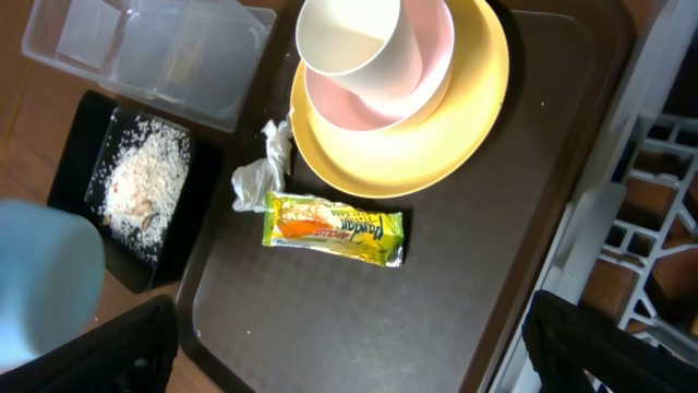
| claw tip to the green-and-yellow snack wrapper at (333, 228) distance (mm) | 209 |
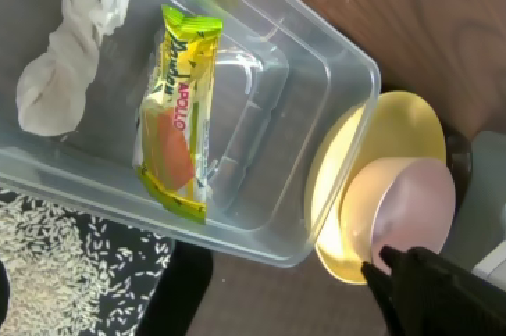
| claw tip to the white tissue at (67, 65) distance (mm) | 179 |
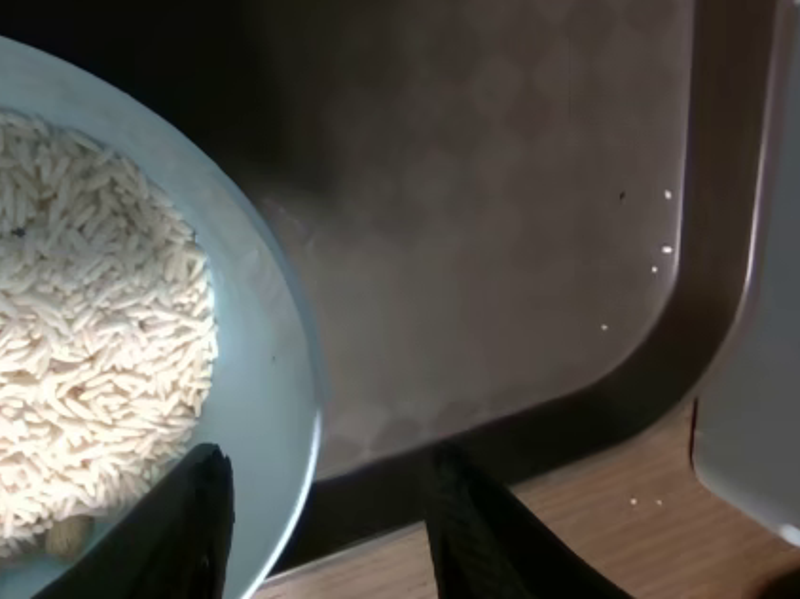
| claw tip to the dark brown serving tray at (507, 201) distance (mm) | 89 |
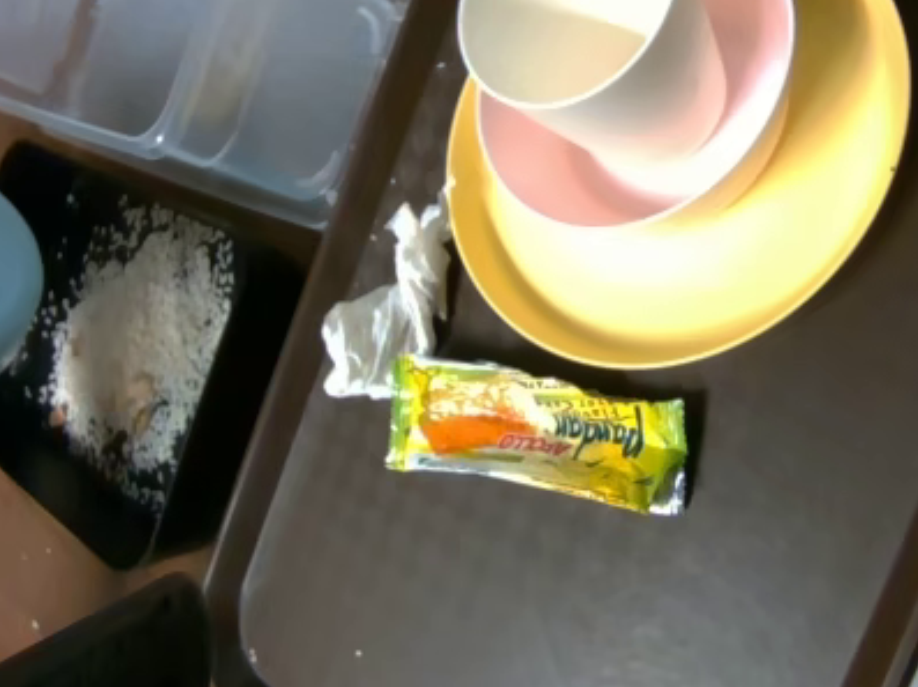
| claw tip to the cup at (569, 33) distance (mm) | 193 |
